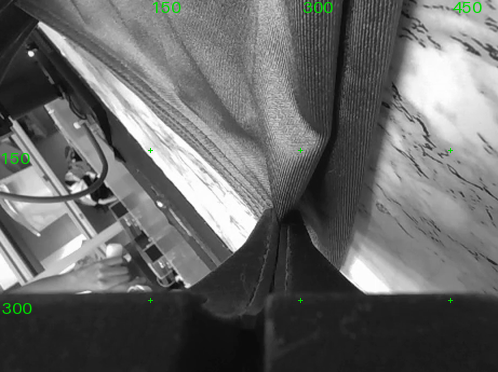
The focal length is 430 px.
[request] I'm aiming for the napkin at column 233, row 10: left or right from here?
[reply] Left.
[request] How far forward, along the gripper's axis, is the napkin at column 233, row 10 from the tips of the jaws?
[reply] 2.3cm.
